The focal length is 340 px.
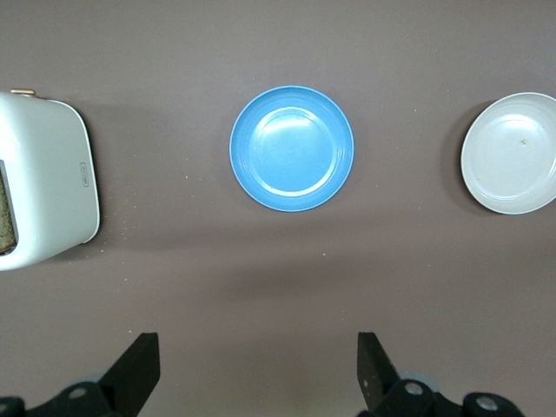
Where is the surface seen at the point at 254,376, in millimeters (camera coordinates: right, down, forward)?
(-51, 313, 637)

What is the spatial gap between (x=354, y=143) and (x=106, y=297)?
1.683ft

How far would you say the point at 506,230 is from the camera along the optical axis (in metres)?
0.596

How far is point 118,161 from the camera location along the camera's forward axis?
1.831ft

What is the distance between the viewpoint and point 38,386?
62.9 centimetres

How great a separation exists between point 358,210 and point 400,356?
298 millimetres

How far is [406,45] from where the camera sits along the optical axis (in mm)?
537

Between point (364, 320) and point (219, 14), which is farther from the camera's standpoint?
point (364, 320)

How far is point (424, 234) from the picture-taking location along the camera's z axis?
59.4cm

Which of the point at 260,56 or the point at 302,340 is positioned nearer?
the point at 260,56

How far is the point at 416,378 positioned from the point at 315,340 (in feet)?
0.707

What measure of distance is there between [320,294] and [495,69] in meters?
0.479

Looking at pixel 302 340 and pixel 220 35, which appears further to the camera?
pixel 302 340

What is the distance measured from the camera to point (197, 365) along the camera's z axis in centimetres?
63.0

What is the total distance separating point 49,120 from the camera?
45.1cm

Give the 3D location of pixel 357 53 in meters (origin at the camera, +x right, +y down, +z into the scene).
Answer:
(0.123, -0.255, 0.537)

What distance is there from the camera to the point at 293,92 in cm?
53.2

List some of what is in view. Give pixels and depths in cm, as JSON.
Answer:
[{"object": "beige plate", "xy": [510, 153], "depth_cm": 56.4}]
